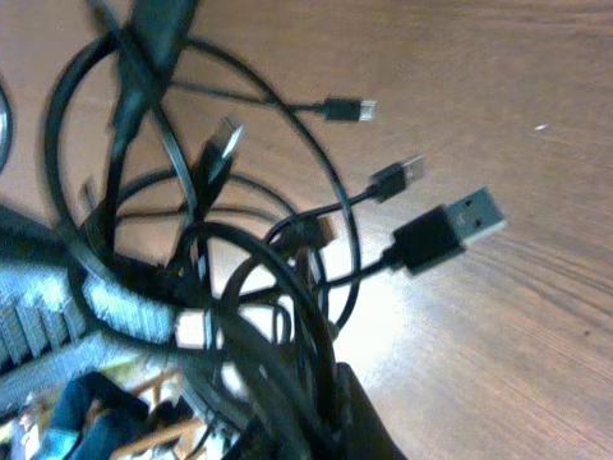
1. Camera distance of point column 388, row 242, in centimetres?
35.7
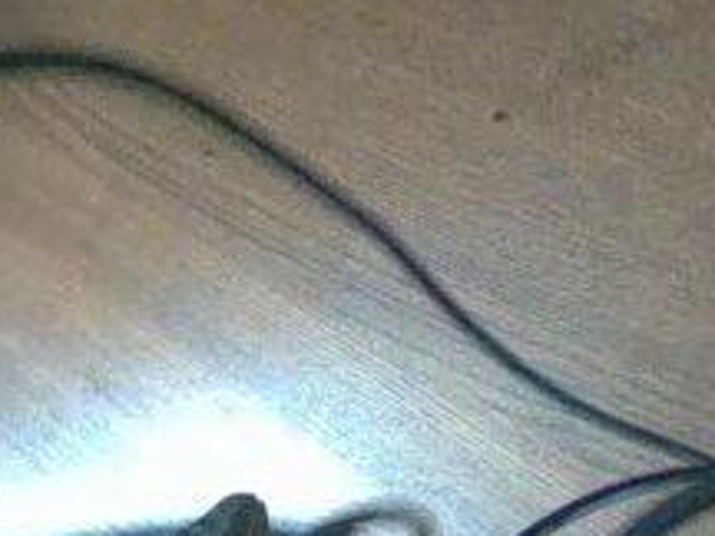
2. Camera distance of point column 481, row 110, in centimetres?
39.1
